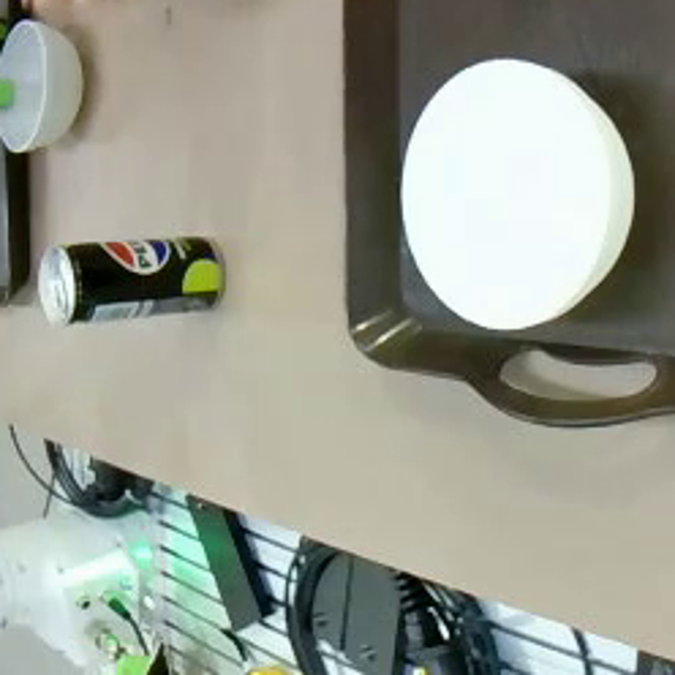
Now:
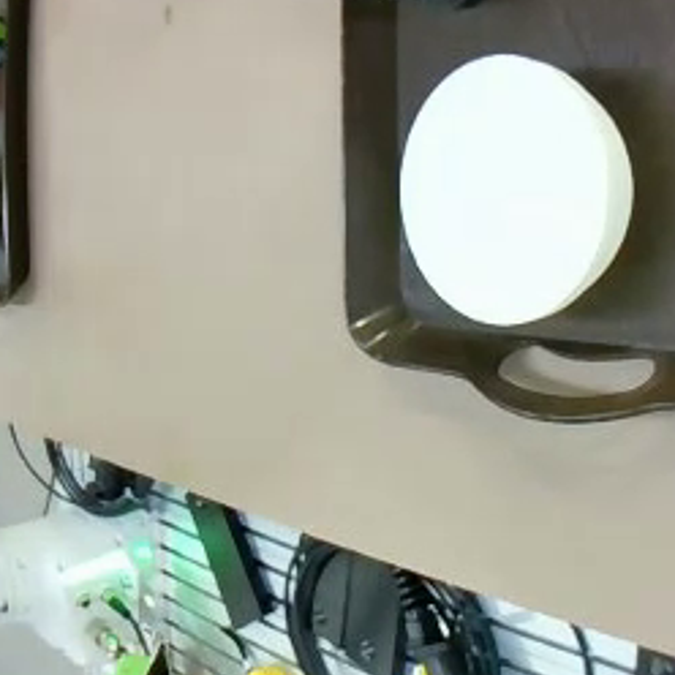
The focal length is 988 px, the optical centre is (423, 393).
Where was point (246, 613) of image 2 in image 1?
[245, 615]
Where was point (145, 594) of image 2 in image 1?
[145, 596]
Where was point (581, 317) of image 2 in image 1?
[582, 321]
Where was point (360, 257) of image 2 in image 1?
[361, 260]
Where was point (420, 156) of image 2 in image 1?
[421, 160]
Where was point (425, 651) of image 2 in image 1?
[425, 654]
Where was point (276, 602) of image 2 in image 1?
[276, 604]
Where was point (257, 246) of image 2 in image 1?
[258, 248]
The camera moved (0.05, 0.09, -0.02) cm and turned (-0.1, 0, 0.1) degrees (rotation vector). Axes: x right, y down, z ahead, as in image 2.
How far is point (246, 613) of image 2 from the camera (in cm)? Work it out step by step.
Same point in image 1: (245, 615)
Lens distortion: too large to triangulate
Estimated depth: about 93.6 cm
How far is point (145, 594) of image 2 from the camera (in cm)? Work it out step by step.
Same point in image 1: (145, 596)
Lens distortion: too large to triangulate
Estimated depth: about 108.4 cm
